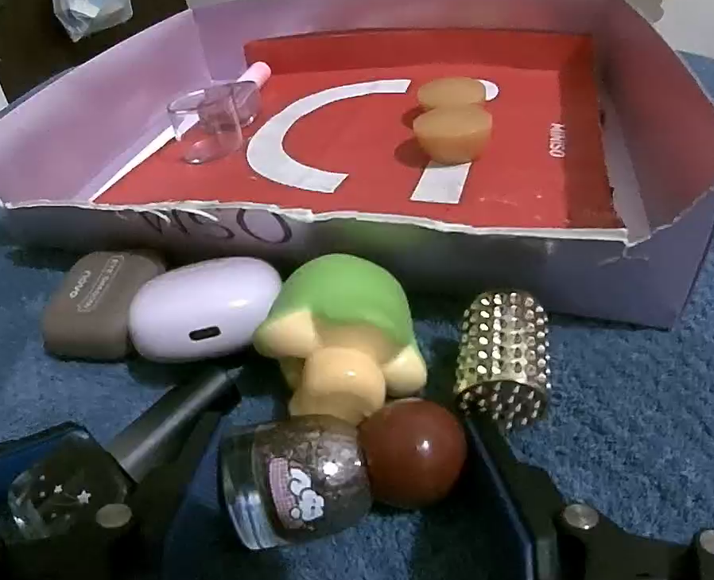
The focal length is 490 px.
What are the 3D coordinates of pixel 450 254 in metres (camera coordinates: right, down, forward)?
(0.026, -0.010, 0.136)

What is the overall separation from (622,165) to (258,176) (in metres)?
0.181

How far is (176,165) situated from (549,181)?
202 mm

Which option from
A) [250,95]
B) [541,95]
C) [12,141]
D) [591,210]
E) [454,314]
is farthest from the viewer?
[250,95]

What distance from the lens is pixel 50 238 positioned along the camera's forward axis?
0.661 feet

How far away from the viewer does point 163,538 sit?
0.231ft

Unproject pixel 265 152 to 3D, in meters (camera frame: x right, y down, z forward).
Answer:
(-0.049, -0.075, 0.256)

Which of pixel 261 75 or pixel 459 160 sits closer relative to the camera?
pixel 459 160

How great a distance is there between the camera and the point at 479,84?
0.811 ft

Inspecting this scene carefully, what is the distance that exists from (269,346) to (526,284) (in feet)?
0.251

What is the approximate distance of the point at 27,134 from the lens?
0.730 ft

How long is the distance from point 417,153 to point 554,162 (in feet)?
0.221

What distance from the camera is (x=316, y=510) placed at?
97mm

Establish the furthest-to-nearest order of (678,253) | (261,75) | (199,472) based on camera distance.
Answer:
(261,75)
(678,253)
(199,472)

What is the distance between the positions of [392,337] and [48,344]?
0.134m

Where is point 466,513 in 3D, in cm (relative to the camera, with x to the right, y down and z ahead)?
(2.8, 5.5, 11.1)

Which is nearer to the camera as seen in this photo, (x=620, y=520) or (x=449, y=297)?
(x=620, y=520)

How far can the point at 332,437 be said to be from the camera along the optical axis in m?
0.105

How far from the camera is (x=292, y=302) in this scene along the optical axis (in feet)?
0.409

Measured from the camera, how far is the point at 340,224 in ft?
0.452

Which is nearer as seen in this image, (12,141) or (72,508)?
(72,508)

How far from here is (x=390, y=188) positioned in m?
0.214

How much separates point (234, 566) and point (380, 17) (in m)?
0.326
